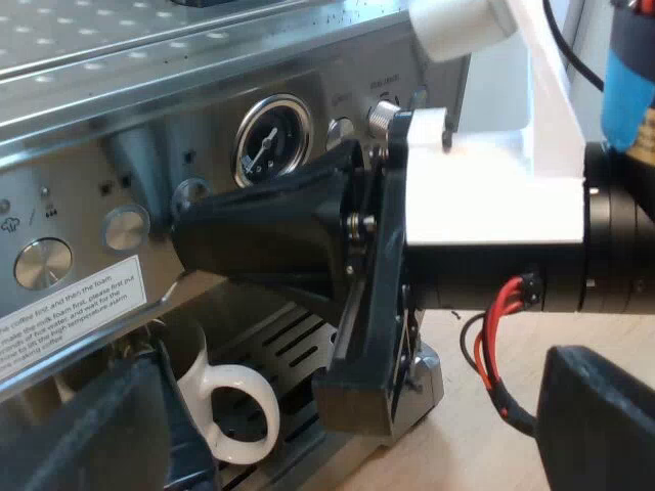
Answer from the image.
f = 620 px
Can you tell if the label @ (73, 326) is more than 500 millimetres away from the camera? No
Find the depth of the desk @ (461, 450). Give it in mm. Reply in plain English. The desk @ (461, 450) sits about 482 millimetres away.
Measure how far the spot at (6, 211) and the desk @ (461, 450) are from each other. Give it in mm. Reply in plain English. roughly 388 millimetres
